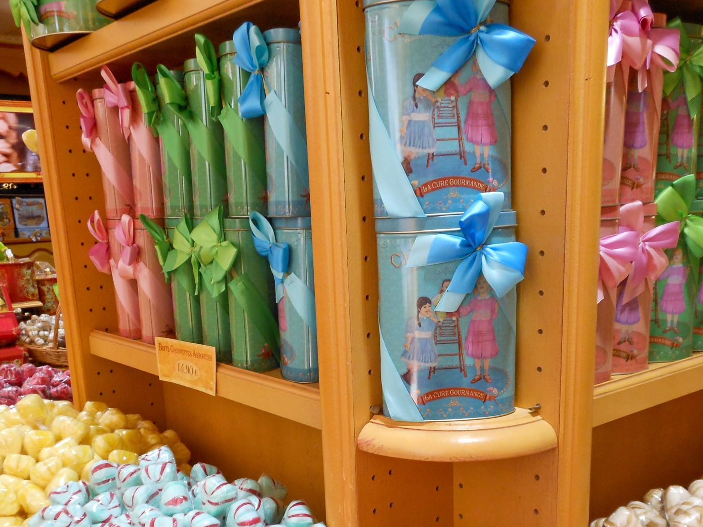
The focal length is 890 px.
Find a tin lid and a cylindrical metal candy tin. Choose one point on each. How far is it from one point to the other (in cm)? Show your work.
Tin lid: pixel (435, 222), depth ≈ 77.3 cm
Cylindrical metal candy tin: pixel (439, 118), depth ≈ 76.5 cm
Gap across the image ≈ 8.9 cm
Depth gap = 77.3 - 76.5 = 0.8 cm
Total distance = sqrt(gap across the image^2 + depth gap^2) = sqrt(8.9^2 + 0.8^2) = 8.9 cm
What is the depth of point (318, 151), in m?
0.80
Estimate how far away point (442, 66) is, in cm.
74.7
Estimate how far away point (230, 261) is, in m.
0.96
